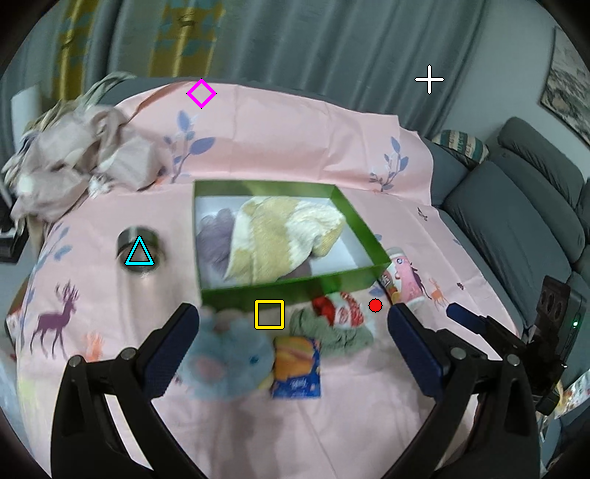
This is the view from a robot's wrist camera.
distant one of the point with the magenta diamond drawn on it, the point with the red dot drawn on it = The point with the magenta diamond drawn on it
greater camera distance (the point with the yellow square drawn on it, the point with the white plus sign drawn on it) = The point with the white plus sign drawn on it
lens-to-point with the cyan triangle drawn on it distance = 23.3 centimeters
